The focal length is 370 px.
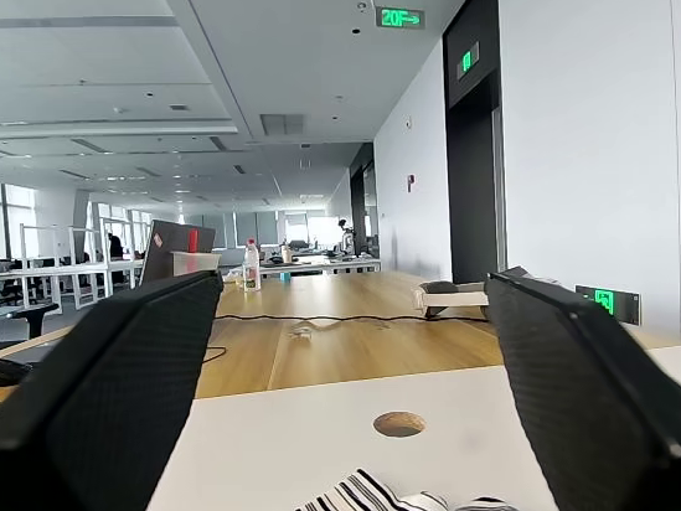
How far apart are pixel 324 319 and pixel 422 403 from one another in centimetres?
48.2

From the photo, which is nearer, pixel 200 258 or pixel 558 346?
pixel 558 346

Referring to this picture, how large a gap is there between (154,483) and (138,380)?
0.068 feet

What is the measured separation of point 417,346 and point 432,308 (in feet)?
0.62

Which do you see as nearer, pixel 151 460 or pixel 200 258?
pixel 151 460

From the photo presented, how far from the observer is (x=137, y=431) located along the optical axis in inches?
2.55

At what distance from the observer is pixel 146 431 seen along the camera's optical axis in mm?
68

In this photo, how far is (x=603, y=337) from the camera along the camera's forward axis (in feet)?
0.19

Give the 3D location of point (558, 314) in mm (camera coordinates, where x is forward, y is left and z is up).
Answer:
(64, -39, -10)

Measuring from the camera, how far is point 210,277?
9.4 centimetres

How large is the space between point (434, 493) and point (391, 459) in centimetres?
5.2

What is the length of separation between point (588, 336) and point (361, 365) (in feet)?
1.63

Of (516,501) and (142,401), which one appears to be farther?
(516,501)

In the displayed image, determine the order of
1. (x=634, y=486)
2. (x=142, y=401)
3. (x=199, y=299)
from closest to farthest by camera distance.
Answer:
(x=634, y=486) → (x=142, y=401) → (x=199, y=299)

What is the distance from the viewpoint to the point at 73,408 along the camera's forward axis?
0.05m

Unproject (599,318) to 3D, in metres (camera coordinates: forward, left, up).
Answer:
(0.061, -0.044, -0.011)

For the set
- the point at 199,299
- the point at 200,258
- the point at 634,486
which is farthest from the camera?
the point at 200,258

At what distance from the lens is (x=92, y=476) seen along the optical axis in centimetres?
5.5

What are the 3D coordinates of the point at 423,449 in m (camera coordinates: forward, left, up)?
(0.304, -0.069, -0.161)

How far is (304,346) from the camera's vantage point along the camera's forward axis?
2.134 ft

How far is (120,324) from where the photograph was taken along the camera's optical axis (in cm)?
6.3

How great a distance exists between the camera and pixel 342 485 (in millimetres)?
256
